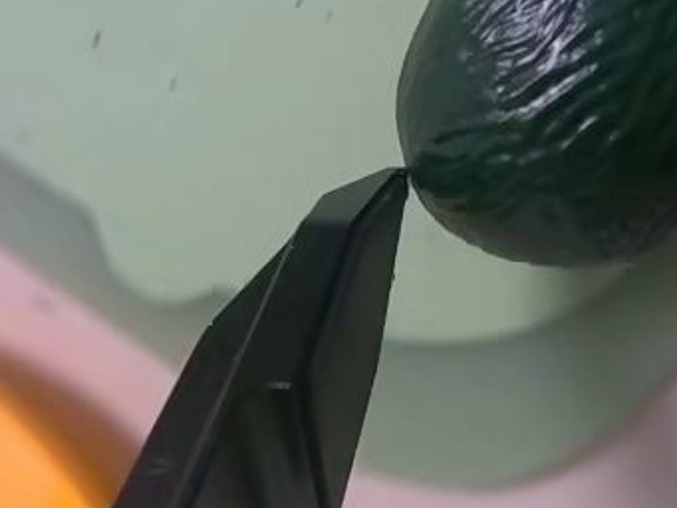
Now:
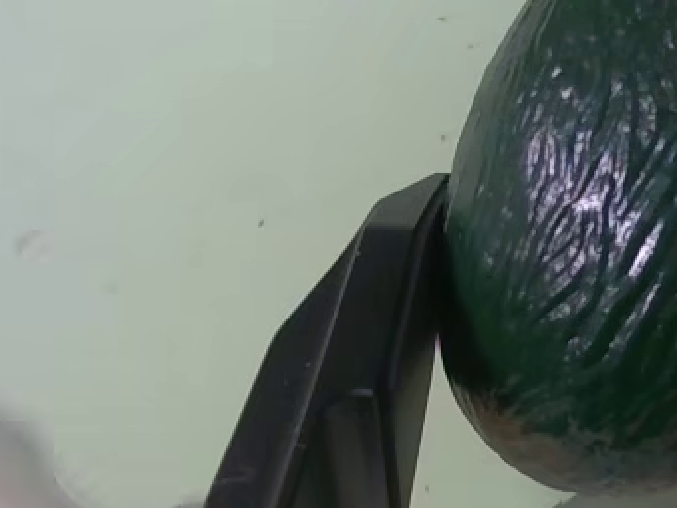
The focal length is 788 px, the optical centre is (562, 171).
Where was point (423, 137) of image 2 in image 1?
out of view
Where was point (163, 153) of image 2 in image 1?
out of view
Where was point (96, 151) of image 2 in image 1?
out of view
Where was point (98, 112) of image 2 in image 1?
out of view
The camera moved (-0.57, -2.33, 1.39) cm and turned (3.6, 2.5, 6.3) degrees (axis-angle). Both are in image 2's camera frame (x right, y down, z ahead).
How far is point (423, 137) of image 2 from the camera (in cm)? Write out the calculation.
Same point in image 1: out of view, so can't triangulate
Depth ~ 15.8 cm
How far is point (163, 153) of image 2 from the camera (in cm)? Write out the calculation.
Same point in image 1: out of view, so can't triangulate
Depth ~ 16.9 cm
